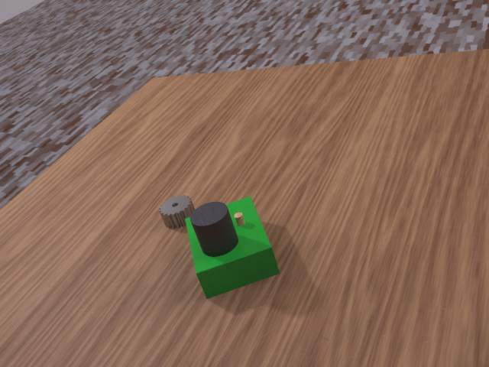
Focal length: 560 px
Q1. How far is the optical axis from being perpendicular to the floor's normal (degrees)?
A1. 31 degrees.

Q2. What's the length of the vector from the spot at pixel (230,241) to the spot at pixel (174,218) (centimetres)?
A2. 11.8 cm.

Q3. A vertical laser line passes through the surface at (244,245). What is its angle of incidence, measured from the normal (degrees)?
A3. 0 degrees.

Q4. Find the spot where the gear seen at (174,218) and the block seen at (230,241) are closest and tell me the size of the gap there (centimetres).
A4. 3.3 cm.

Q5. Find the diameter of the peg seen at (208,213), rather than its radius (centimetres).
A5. 3.4 cm.

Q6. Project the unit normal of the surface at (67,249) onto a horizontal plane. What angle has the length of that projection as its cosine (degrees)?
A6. 90 degrees.

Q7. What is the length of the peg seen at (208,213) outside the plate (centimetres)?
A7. 3.4 cm.

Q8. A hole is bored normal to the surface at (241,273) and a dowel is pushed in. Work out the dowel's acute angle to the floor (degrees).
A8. 0 degrees.

